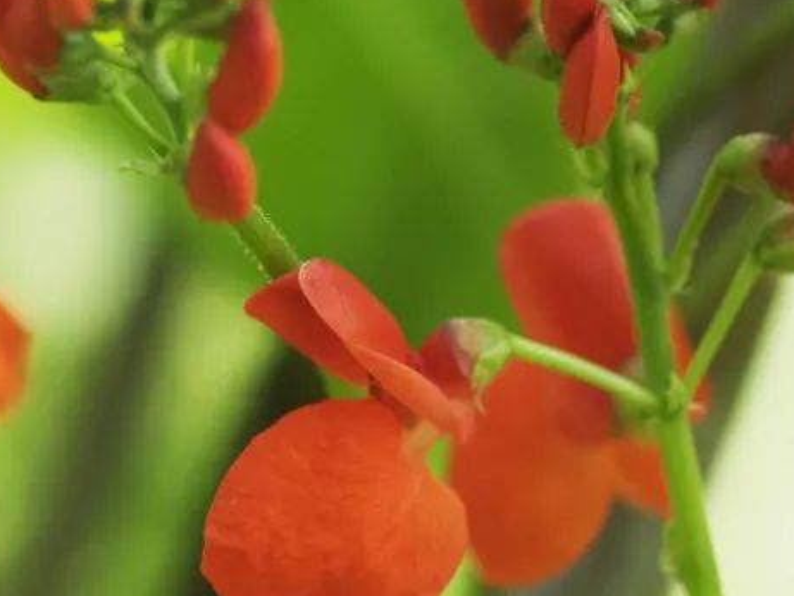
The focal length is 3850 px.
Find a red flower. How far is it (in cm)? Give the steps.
Pixel: (550, 414)
Opposite edges: (534, 579), (579, 198)
Size in pixels = sqrt((579 - 534)^2 + (579 - 198)^2) = 384 px
True size ≈ 2.9 cm
Distance from the camera = focal length * true size / size in pixels = 3850 * 2.9 / 384 = 29.1 cm
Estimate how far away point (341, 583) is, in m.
0.26
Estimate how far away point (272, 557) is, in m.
0.26
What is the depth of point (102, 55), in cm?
28.4
